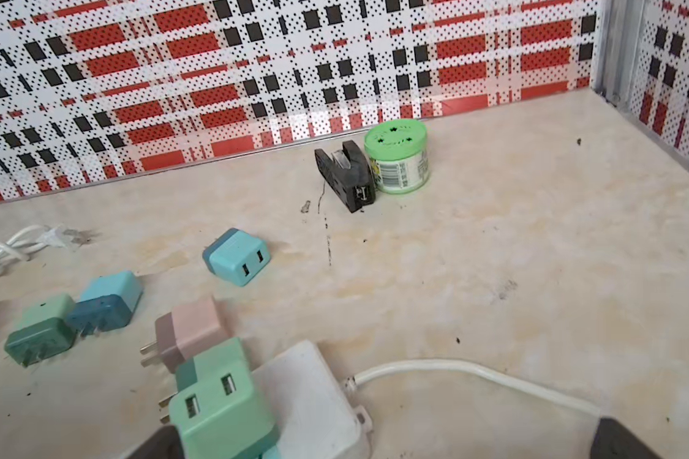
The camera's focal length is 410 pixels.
Which half of the picture would contain the blue square socket block at (234,258), left or right, after a flip that keeps the left and right edges where they are?
Left.
If paint floods the photo upward from the bottom, does the green plug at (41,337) stay clear of it longer than the blue square socket block at (234,258)?
No.
If you number the objects in this photo along a horizontal line so that the green plug gets a larger number than the blue square socket block at (234,258), do you start counting from the left or right?
Right.
Suppose someone nudged the green plug farther from the gripper. In the camera's view, would it shift left or right?
Left.
Turn the image a quarter turn anticlockwise: which of the blue square socket block at (234,258) or the green plug is then nearer the left-hand edge?
The blue square socket block.
